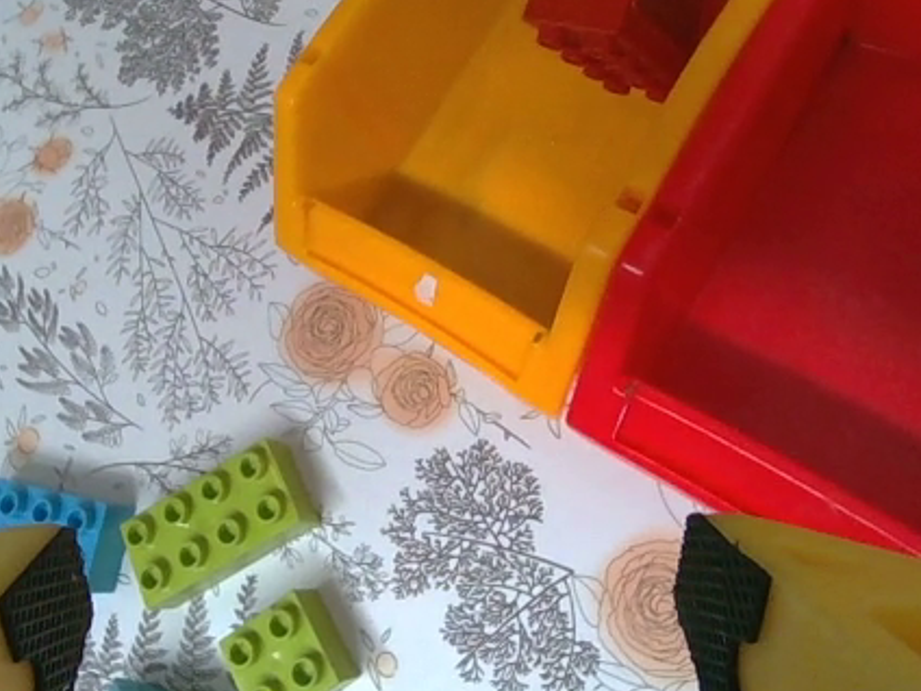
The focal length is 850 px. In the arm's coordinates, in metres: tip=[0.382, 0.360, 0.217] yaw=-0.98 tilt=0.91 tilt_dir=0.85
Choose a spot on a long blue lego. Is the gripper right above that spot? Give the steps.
Long blue lego: pixel (1, 503)
Where the gripper would land: (581, 598)
Gap right in the image ≈ -0.208 m
Gap up in the image ≈ 0.038 m
Image right, in the arm's axes = (cos(yaw), sin(yaw)) = (cos(-0.98), sin(-0.98)) = (0.557, -0.830)
Image up, in the arm's axes = (-sin(yaw), cos(yaw)) = (0.830, 0.557)
Move = gap right * image right + gap up * image up = -0.208 * (0.557, -0.830) + 0.038 * (0.830, 0.557) = (-0.084, 0.194) m
Target = tip + move = (0.382, 0.360) + (-0.084, 0.194) = (0.298, 0.554) m
Length of the move = sqrt((-0.084)^2 + 0.194^2) = 0.211 m
Lined up (within 0.02 m)? 0.211 >= 0.02, so no
